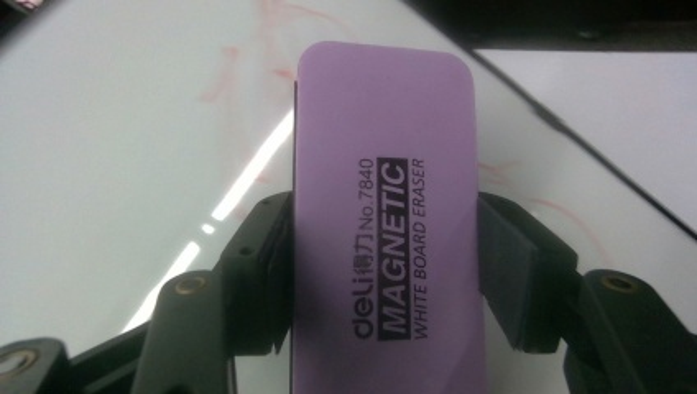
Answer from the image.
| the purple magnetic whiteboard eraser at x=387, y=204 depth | 3.5 inches |
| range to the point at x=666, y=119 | 9.6 inches |
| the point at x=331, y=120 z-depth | 3.6 inches |
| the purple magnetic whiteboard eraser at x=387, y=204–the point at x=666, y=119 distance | 10.5 inches |
